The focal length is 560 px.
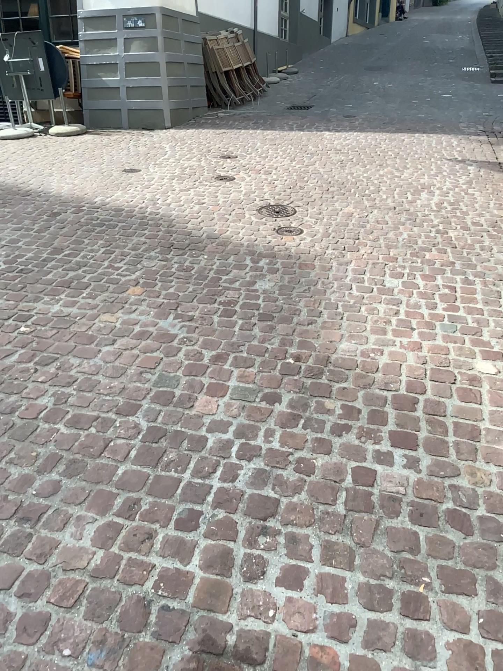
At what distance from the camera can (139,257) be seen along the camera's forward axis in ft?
11.8

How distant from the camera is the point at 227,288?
3195mm

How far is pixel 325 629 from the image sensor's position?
1428 millimetres

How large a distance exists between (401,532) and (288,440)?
53cm

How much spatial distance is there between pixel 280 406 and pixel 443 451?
633mm

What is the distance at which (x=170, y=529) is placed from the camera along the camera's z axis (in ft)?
5.55

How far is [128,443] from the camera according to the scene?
2.04 m

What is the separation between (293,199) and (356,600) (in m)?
3.59

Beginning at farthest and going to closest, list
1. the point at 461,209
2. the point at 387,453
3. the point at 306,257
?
the point at 461,209 > the point at 306,257 > the point at 387,453

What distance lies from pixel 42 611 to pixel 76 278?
217 centimetres

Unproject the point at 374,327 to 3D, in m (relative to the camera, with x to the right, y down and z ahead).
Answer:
(0.63, 0.00, 2.81)

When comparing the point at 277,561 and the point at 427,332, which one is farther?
the point at 427,332

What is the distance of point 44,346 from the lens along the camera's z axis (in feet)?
8.63

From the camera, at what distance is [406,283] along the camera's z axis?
10.7 ft

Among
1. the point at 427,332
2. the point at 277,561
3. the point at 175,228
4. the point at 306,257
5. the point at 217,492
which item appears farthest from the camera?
the point at 175,228

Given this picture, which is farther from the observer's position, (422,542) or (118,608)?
(422,542)

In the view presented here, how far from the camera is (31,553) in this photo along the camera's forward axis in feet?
5.32

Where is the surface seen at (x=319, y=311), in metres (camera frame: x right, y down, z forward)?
(0.37, -0.09, 2.95)

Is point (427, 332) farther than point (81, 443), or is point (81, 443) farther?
point (427, 332)

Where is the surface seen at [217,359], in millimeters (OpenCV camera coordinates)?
(-151, 141, 2549)

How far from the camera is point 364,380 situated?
95.0 inches

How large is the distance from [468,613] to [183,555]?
0.79 m

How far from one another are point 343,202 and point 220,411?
9.31 ft
